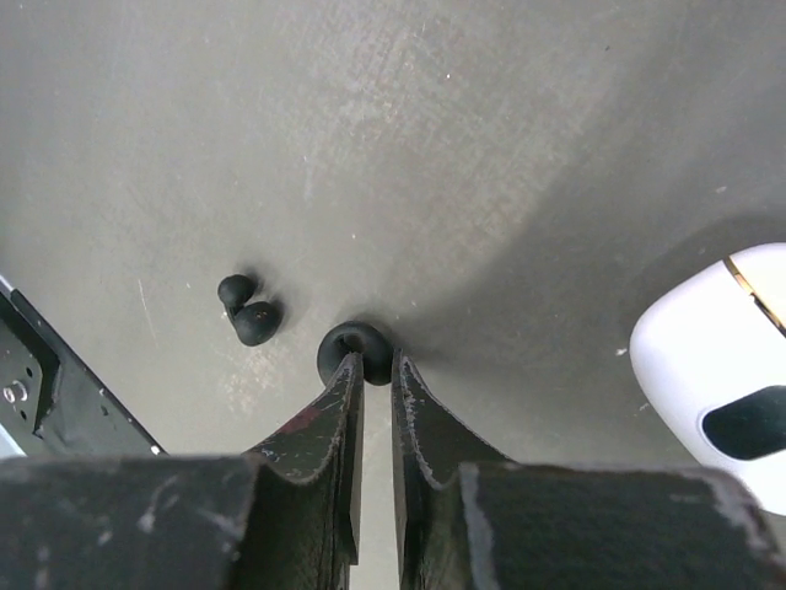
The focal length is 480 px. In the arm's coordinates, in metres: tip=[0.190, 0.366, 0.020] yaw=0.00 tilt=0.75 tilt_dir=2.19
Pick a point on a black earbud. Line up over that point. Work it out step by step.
Black earbud: pixel (254, 320)
Spot straight below the gripper: (393, 354)
Offset right in the picture ~ -0.048 m
Offset up in the picture ~ 0.007 m
Picture right, in the arm's axes = (cos(yaw), sin(yaw)) = (cos(0.00), sin(0.00)) = (1.000, 0.000)
Picture up, in the arm's axes = (-sin(yaw), cos(yaw)) = (0.000, 1.000)
Move = offset right * picture right + offset up * picture up = -0.048 * (1.000, 0.000) + 0.007 * (0.000, 1.000) = (-0.048, 0.007) m
Goal = tip + move = (0.190, 0.366) + (-0.048, 0.007) = (0.142, 0.373) m
Distance to move = sqrt((-0.048)**2 + 0.007**2) = 0.049 m
Lined up before moving (within 0.02 m)? 0.049 >= 0.02, so no
